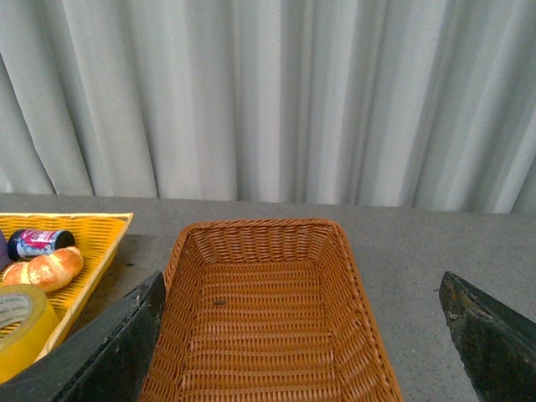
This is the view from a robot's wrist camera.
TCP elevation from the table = 0.27 meters.
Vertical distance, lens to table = 0.34 meters.
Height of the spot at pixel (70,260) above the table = 0.04 meters.
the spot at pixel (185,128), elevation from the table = 0.16 meters.
